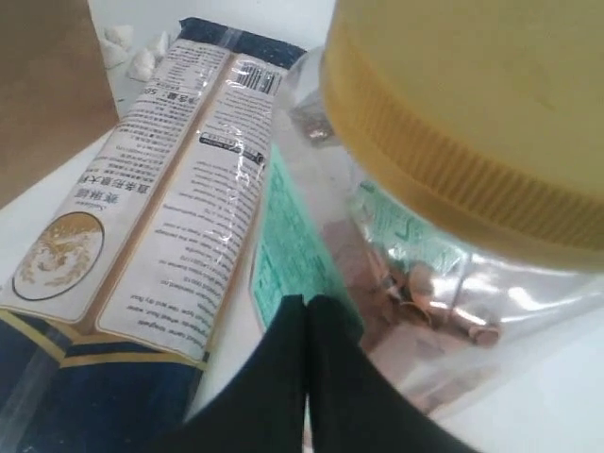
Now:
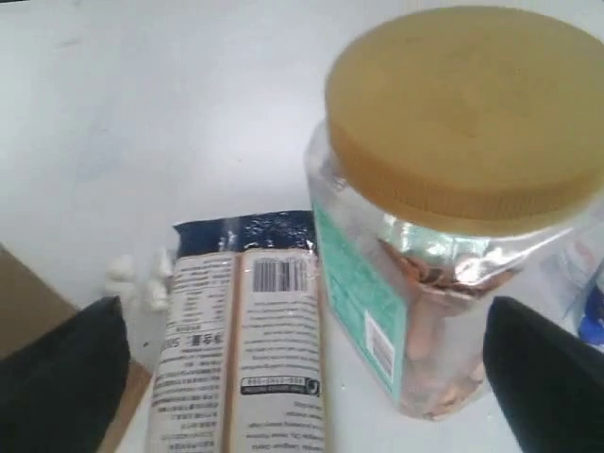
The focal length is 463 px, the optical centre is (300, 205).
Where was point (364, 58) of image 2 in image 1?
out of view
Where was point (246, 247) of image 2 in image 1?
[241, 51]
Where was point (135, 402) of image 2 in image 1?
[99, 130]
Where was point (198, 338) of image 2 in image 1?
[175, 95]
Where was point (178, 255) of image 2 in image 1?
[178, 37]
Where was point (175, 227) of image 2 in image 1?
[181, 21]
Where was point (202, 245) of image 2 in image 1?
[202, 36]
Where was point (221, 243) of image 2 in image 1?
[220, 41]
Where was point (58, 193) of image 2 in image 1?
out of view
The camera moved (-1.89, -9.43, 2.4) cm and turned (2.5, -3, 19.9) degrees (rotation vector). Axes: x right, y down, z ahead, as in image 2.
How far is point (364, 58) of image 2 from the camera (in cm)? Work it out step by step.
In image 1: out of view, so can't triangulate
Depth: about 15.5 cm
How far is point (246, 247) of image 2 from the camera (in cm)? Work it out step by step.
In image 1: (241, 51)
Lens distortion: small
Without the rotation = (241, 51) rotated by (-2.5, 3, -19.9) degrees = (221, 98)
Shift in y = 98 - 247 = -149 px
Pixels from centre = 98 - 205 = -107 px
Depth = (focal length * move down - pixels from centre * move ahead) / shift = (463 * (-9.43) - (-107) * 2.4) / (-149) = (-4366.09 - (-256.8)) / (-149) = -4109.29 / (-149) = 27.6 cm
